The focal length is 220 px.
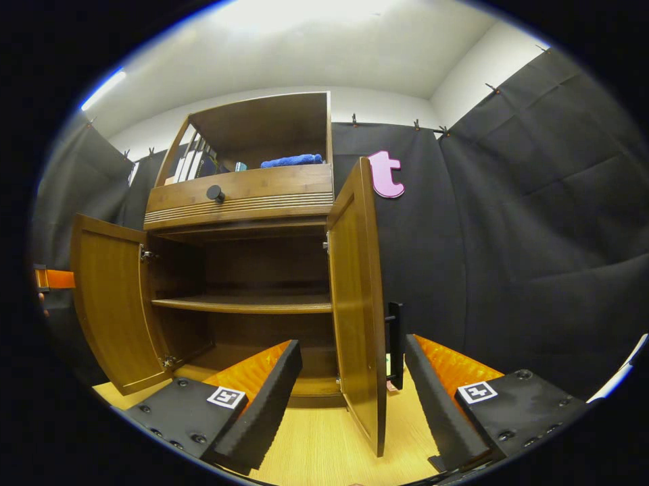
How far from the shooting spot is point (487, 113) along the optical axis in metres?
0.679

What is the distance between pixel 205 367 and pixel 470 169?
5.079ft

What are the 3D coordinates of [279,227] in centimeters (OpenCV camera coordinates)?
(-11.0, -4.4, 52.1)

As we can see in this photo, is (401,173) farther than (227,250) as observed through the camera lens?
Yes

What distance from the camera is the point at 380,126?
1154 mm

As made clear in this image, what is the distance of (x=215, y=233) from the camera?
57.4 centimetres

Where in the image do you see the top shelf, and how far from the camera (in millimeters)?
[251, 145], 950 millimeters

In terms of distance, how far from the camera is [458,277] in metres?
0.931

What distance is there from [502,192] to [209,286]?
138.2 centimetres

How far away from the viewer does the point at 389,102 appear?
79.08 inches

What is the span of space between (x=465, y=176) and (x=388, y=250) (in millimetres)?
641

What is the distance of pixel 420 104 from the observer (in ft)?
6.610

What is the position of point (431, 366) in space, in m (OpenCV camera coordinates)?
(0.054, 0.074, 0.086)

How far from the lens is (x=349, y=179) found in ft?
0.888

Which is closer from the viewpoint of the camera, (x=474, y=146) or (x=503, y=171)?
(x=503, y=171)

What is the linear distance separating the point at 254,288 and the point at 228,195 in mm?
467

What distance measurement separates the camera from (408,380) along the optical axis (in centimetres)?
60.9

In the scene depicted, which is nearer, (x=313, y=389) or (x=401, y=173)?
(x=313, y=389)
